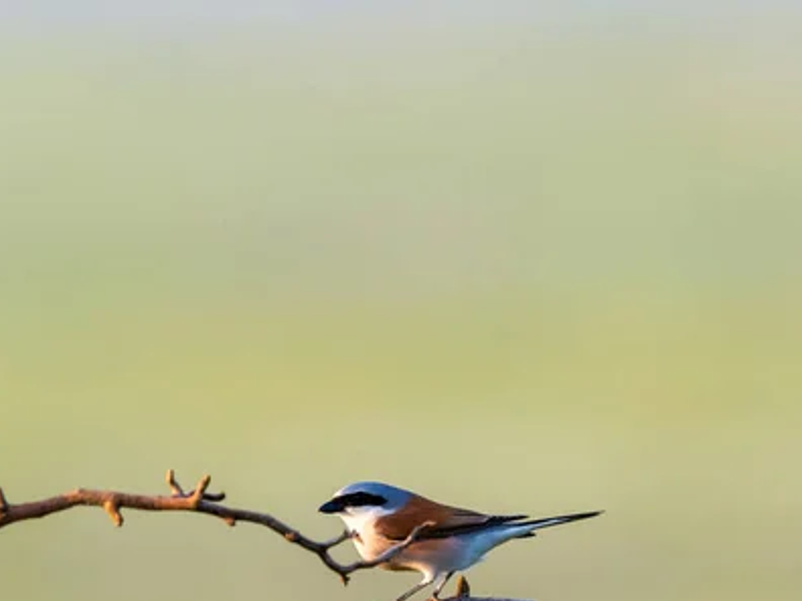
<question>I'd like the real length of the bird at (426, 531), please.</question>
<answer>around 0.17 metres</answer>
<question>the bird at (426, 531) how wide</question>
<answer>around 0.05 metres</answer>
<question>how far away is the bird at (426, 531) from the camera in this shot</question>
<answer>around 1.34 metres</answer>
